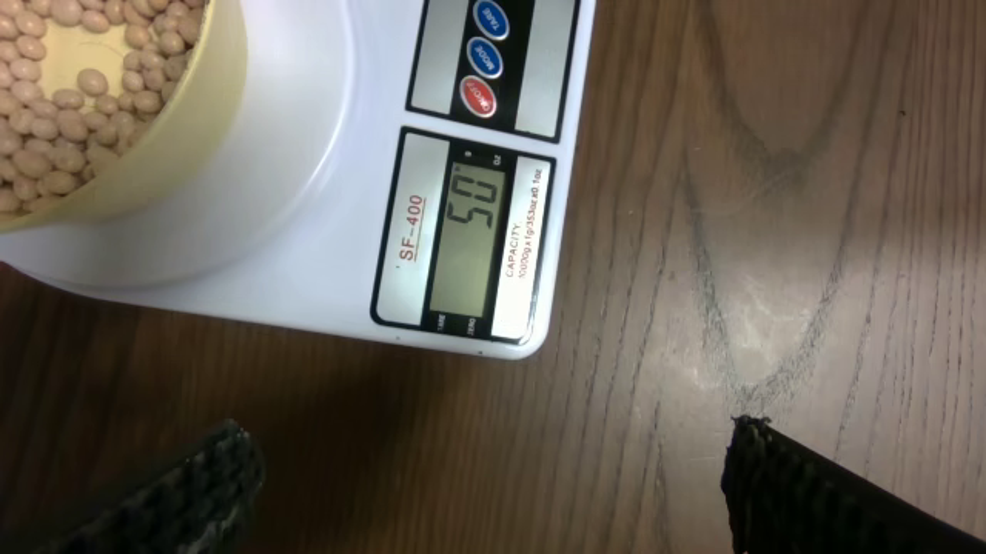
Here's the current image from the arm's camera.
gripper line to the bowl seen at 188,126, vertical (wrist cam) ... up by 5.3 centimeters
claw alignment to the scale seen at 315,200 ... left by 5.8 centimeters and up by 2.4 centimeters
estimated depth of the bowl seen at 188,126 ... 11.7 centimeters
